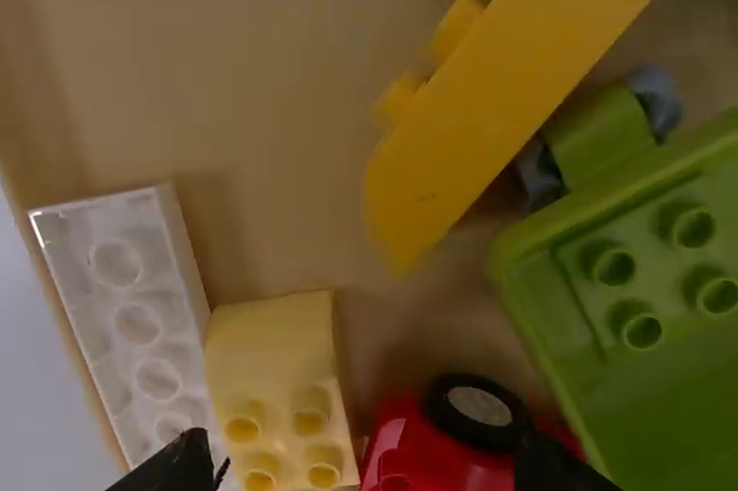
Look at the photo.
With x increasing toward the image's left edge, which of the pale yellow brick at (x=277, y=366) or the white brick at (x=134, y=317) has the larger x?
The white brick.
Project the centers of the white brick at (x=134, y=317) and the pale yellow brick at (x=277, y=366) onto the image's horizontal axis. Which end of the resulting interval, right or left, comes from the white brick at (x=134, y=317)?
Left.
